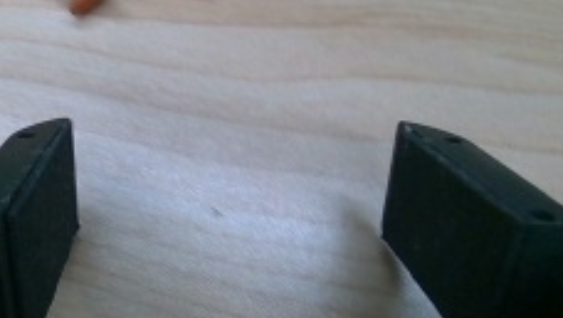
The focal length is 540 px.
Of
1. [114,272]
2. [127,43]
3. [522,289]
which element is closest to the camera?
[522,289]

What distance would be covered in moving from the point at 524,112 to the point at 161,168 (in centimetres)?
8.7

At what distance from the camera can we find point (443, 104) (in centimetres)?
13.5

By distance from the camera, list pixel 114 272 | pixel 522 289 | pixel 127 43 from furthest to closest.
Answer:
1. pixel 127 43
2. pixel 114 272
3. pixel 522 289

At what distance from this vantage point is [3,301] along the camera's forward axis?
62 millimetres

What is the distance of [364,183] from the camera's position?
0.399 feet

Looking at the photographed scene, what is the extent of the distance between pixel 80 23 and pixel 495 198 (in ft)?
0.326

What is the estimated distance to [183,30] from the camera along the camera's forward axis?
0.427ft

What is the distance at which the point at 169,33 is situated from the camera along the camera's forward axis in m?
0.129

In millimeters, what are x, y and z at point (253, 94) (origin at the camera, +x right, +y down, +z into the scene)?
(-7, -15, 126)

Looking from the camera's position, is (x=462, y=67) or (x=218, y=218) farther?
(x=462, y=67)

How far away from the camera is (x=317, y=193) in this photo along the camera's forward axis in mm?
118

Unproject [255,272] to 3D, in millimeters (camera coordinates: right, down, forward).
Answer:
(-5, 22, 108)

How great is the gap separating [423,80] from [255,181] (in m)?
0.051

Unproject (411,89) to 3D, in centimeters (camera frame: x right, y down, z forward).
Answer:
(3.0, -1.7, 13.5)

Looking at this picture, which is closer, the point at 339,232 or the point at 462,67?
the point at 339,232

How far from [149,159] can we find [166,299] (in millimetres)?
30

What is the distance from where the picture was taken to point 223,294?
0.344 feet

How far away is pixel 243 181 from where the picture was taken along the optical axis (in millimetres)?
116

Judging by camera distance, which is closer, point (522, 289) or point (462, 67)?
point (522, 289)

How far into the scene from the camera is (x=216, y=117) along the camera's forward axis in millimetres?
121

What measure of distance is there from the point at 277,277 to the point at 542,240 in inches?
2.01
